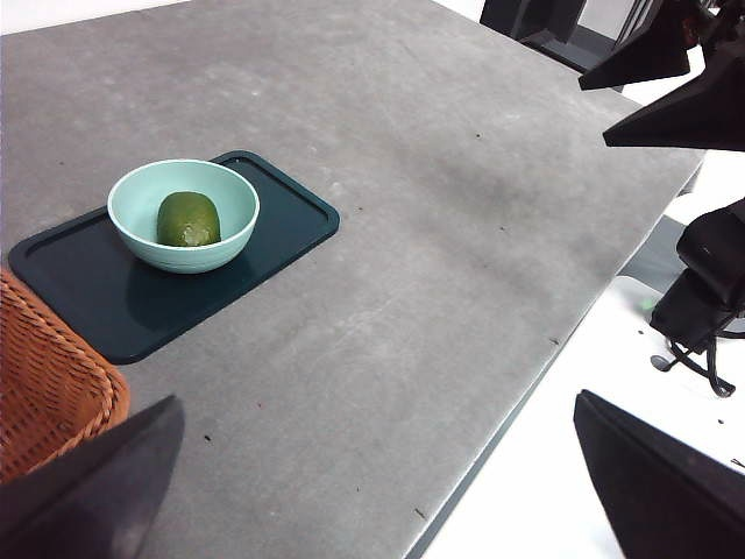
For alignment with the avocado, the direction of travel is left.
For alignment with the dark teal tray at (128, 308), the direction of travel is left.
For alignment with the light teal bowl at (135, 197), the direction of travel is left.
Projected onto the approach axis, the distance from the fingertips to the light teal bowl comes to 364 mm.
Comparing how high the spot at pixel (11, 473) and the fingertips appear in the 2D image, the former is lower.
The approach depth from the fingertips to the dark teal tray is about 299 mm.
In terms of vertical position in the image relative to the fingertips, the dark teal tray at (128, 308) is further up.
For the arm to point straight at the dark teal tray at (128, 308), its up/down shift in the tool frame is 104 mm down.
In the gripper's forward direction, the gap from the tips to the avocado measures 360 mm.
